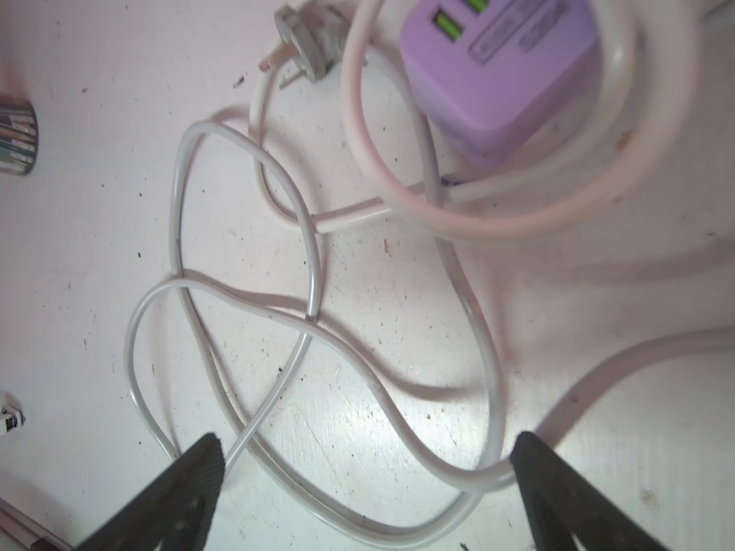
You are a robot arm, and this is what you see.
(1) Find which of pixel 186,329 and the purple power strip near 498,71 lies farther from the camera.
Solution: For pixel 186,329 versus the purple power strip near 498,71, the deeper object is pixel 186,329.
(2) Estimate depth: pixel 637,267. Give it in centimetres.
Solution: In camera coordinates, pixel 637,267 has a depth of 12.5 cm.
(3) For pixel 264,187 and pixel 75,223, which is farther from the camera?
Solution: Checking pixel 264,187 against pixel 75,223, the farther from the camera turns out to be pixel 75,223.
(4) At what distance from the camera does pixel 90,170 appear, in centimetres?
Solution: In camera coordinates, pixel 90,170 has a depth of 30.2 cm.
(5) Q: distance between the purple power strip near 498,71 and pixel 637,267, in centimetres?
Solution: distance from the purple power strip near 498,71 to pixel 637,267 is roughly 9.5 cm
